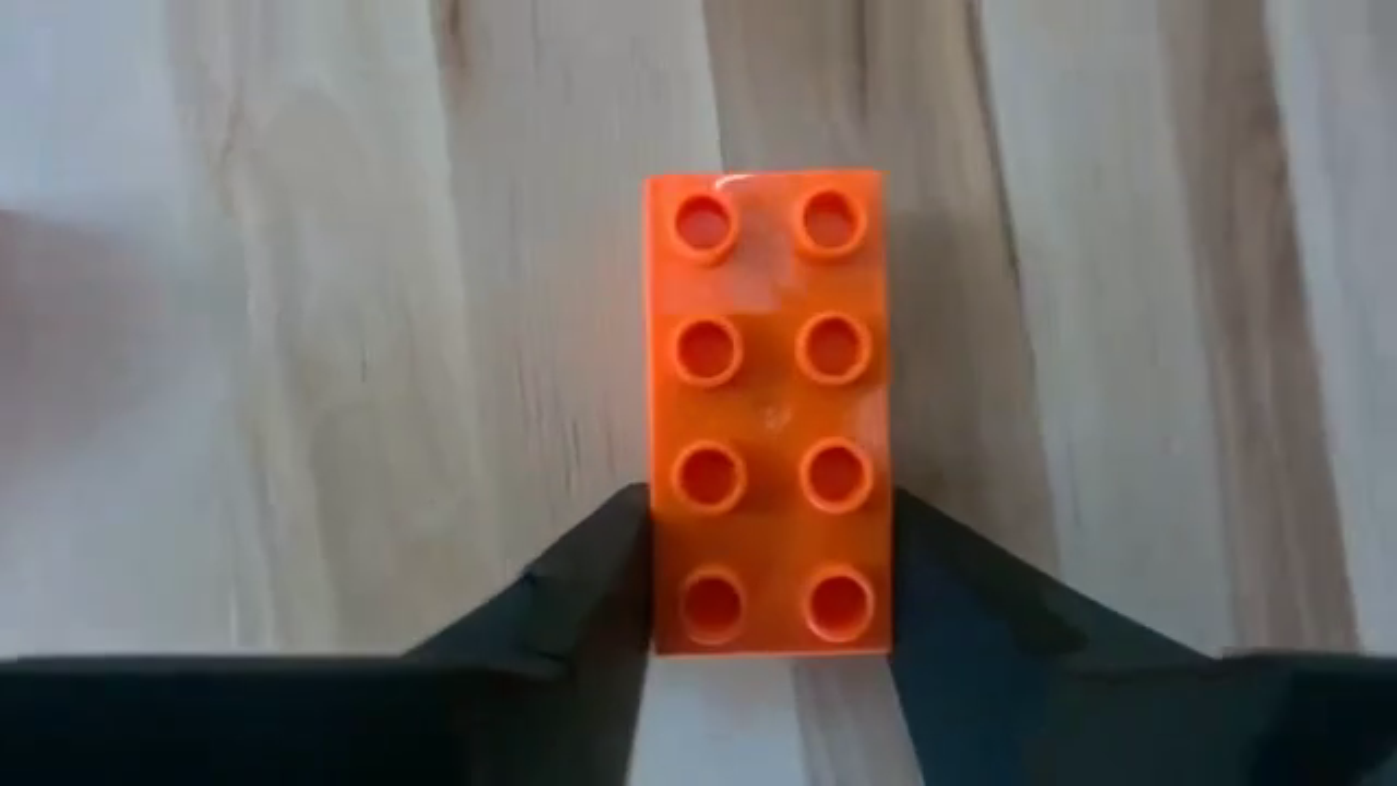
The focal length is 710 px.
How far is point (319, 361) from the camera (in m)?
0.112
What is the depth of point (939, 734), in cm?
8.0
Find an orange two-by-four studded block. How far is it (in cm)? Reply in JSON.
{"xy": [765, 239], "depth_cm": 9.3}
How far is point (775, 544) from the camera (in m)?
0.091
